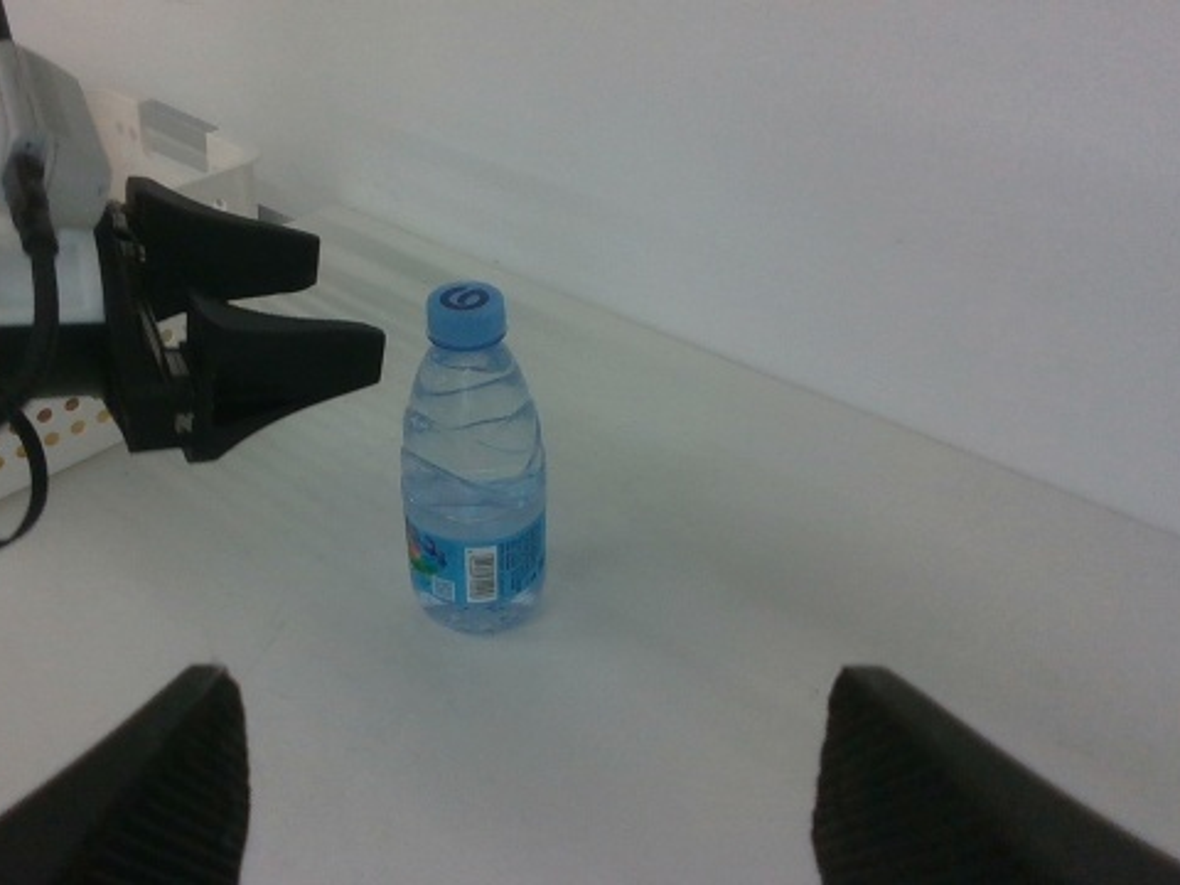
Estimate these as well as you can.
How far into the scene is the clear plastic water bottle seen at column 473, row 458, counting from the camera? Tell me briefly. Looks like 44.4 centimeters.
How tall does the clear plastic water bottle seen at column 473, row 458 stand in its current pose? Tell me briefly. It's 17.0 centimeters tall.
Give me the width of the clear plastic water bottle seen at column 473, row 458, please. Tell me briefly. Just about 6.0 centimeters.
